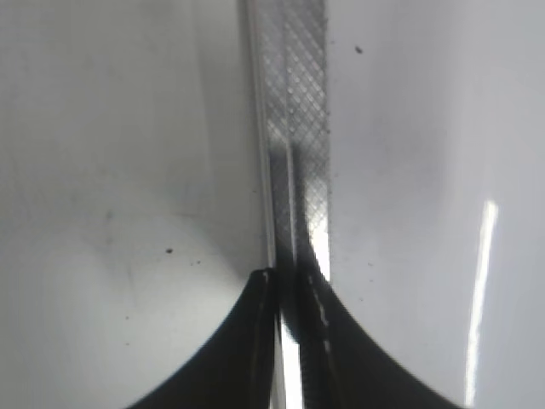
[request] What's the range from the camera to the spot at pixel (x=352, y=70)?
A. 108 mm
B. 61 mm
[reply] A
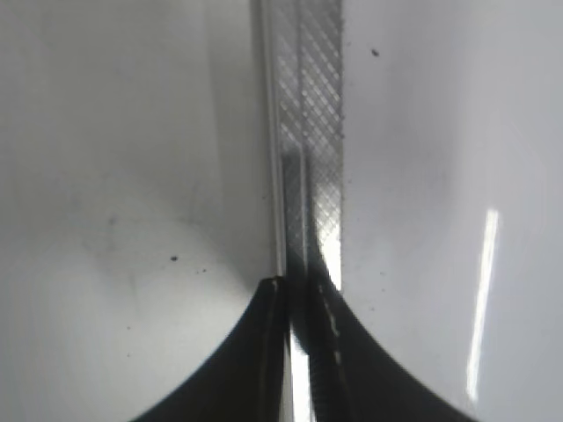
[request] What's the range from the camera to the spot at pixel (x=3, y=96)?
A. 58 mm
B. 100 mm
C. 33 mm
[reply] B
